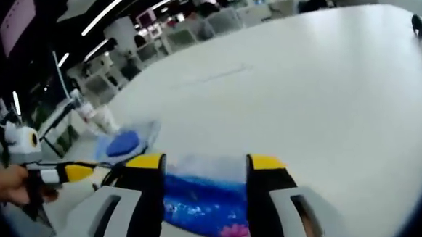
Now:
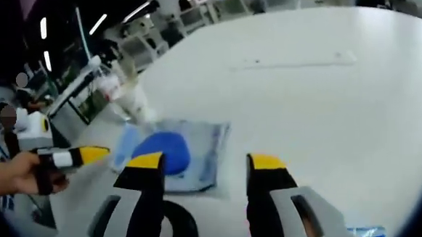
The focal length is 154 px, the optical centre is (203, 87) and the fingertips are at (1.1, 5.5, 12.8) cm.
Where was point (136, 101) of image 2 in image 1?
[105, 117]
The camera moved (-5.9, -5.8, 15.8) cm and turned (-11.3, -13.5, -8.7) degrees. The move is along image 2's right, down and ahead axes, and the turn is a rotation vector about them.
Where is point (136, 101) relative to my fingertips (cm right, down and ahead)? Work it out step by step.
In image 1: (105, 117)
Lens distortion: too large to triangulate
Estimated depth ~ 28.9 cm
Right of the camera ~ -13.6 cm
Down from the camera ~ 2.7 cm
From the fingertips = (right, down, depth) - fingertips = (-13.6, 2.7, 28.9) - (1.1, 5.5, 12.8) = (-14.7, -2.8, 16.1) cm
If I closed now, would that point be between the fingertips? no
